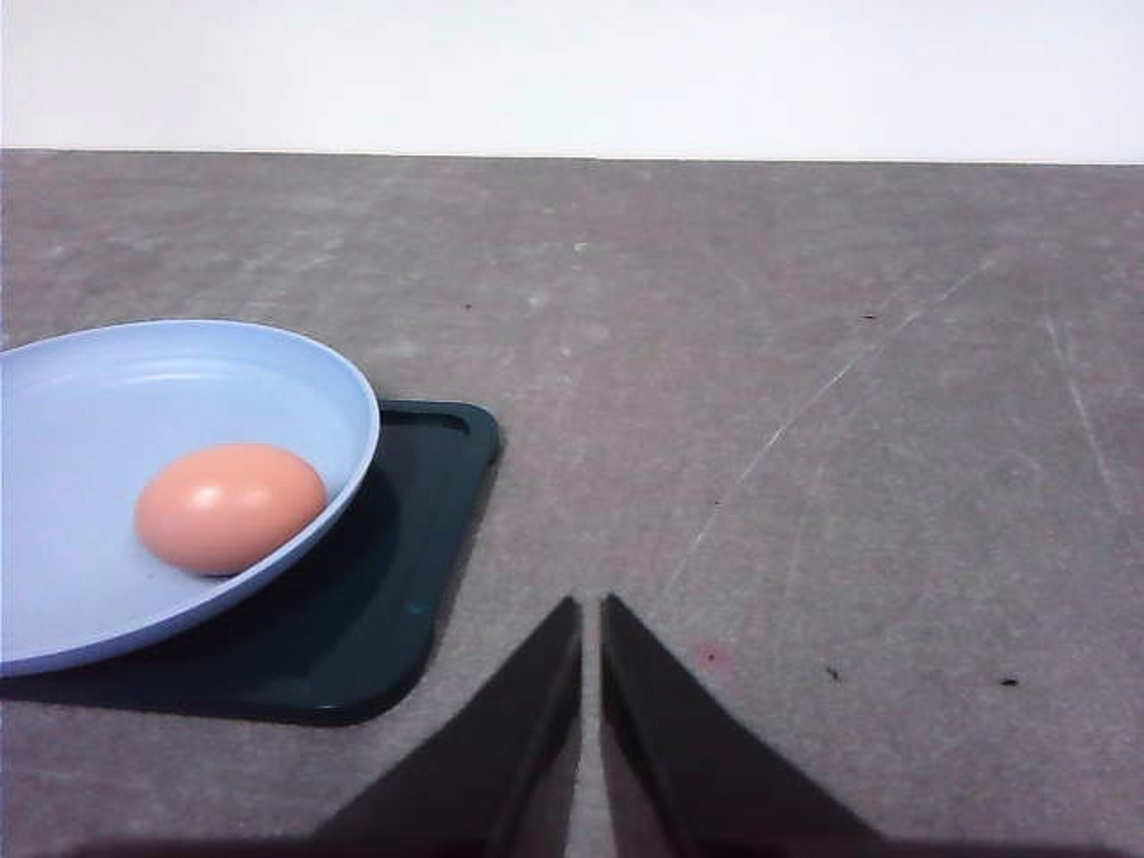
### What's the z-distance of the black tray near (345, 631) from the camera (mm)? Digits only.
262

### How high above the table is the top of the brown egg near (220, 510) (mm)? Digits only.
46

